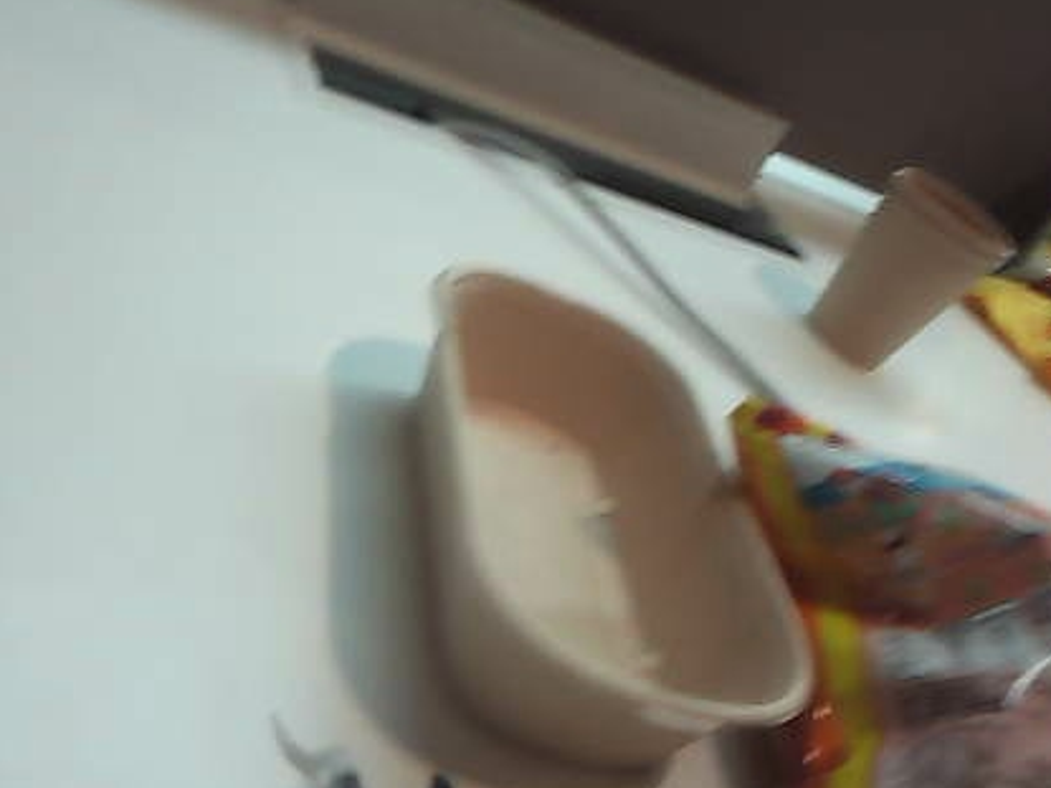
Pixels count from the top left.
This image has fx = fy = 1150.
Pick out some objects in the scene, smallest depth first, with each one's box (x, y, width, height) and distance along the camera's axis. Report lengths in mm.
1. beige plastic container: [420, 271, 393, 494]; 386 mm
2. beige paper cup: [808, 167, 205, 203]; 639 mm

